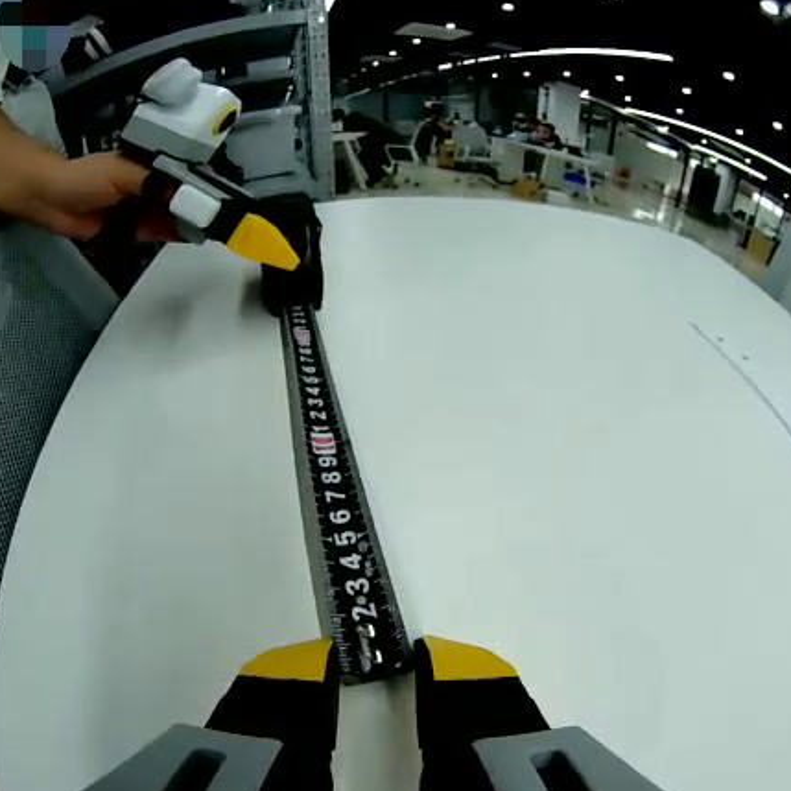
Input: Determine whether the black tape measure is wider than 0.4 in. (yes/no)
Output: yes
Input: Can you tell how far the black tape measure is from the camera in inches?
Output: ~5.5 in
